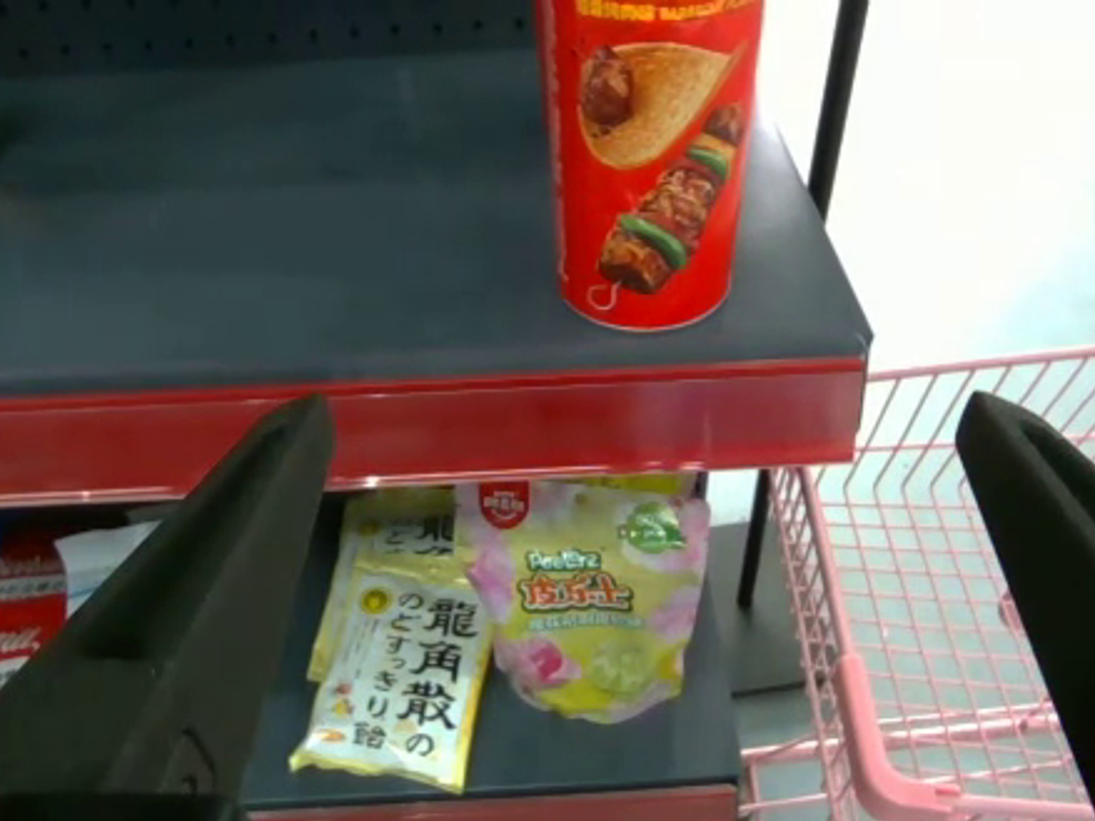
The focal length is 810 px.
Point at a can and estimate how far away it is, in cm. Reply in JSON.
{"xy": [649, 61], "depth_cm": 22.5}
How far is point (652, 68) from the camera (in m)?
0.227
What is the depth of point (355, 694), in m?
0.643
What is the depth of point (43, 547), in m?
0.725
